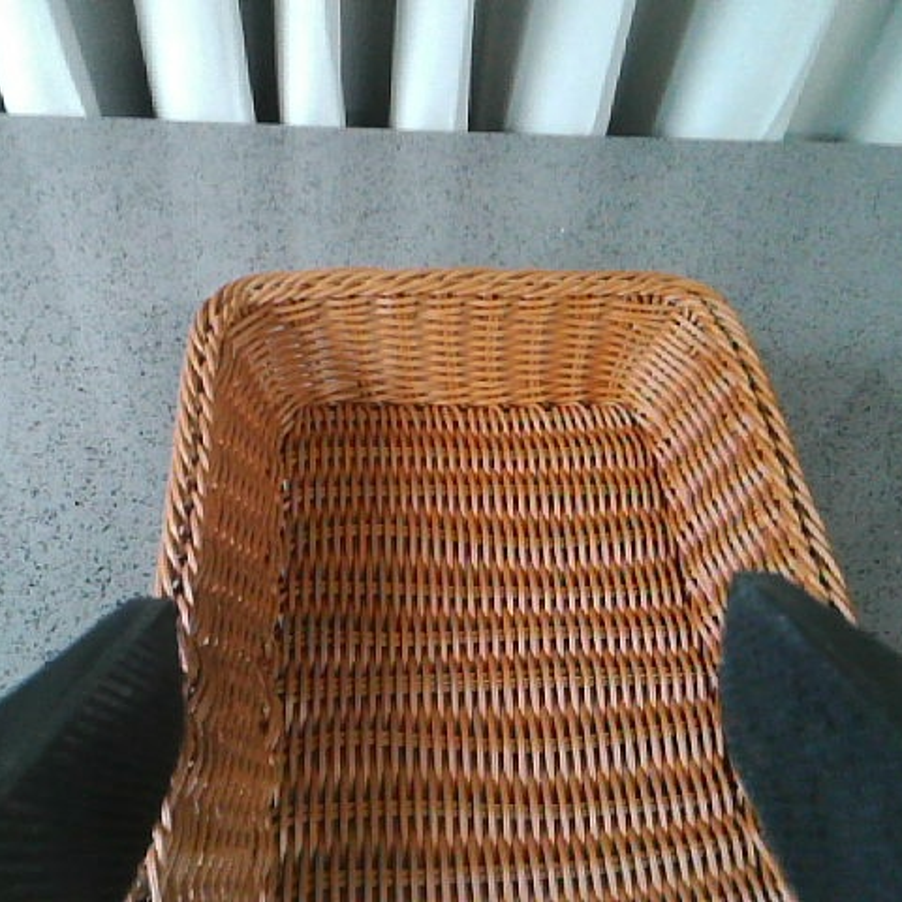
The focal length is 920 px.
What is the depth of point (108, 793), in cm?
8.5
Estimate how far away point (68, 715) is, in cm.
7.9
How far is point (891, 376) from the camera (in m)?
0.507
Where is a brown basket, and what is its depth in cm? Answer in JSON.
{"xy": [470, 497], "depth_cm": 40.9}
